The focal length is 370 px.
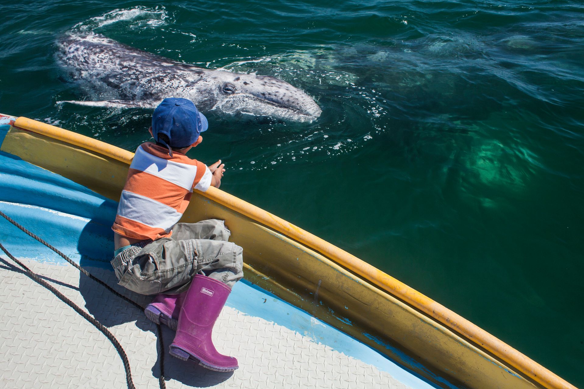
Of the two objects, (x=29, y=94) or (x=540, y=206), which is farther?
(x=29, y=94)

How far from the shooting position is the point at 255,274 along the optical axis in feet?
11.5

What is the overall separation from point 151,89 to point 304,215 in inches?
165

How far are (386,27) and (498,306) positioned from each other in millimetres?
8827

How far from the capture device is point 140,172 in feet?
9.51

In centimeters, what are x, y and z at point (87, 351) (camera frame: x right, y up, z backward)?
(-156, -119, -282)

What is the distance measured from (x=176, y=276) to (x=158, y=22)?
30.6 ft

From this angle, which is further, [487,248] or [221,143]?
[221,143]

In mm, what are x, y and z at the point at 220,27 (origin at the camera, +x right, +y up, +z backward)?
(-1919, 4457, -9910)

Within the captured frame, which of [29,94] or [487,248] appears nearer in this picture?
[487,248]

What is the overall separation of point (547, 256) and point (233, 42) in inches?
321

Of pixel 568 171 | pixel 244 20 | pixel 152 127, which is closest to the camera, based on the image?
pixel 152 127

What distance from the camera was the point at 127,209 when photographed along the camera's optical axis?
9.45 feet

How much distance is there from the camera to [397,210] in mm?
5057

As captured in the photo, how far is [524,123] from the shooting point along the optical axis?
6.82m

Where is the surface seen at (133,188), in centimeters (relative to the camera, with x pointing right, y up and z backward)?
(-123, 4, -287)

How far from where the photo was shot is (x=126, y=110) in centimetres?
681

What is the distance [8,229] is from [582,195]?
714 centimetres

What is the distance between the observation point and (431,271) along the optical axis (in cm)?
433

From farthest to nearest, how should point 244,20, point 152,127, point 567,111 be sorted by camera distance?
1. point 244,20
2. point 567,111
3. point 152,127

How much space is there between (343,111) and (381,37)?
178 inches

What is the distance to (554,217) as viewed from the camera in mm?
5051

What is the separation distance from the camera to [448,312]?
284 centimetres
